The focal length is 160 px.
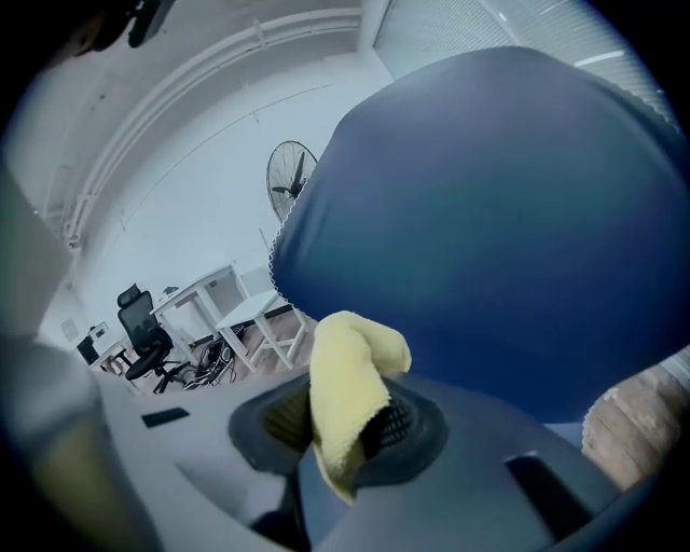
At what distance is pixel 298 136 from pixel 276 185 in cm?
56.2

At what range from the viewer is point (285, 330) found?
4.588 feet

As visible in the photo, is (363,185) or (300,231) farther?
(300,231)

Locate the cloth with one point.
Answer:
[345,387]

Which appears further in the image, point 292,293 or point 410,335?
point 292,293

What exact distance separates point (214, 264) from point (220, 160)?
112.0 cm

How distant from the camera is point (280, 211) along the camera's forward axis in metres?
1.396

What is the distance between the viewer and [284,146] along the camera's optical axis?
0.936 m

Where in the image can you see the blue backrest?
(508, 216)

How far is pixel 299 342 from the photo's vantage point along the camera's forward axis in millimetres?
1110

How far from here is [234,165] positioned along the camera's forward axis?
1.233m

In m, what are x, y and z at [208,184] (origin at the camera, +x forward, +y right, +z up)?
(1.253, -1.416, 0.999)

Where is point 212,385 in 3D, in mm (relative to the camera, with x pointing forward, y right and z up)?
(916, -1015, -809)

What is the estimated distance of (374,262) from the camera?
149mm

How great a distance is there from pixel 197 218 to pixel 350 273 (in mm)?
2095

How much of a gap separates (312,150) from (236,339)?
5.986 feet

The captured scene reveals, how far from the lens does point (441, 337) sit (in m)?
0.127

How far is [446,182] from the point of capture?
97 mm

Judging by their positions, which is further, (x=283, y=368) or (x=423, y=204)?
(x=283, y=368)
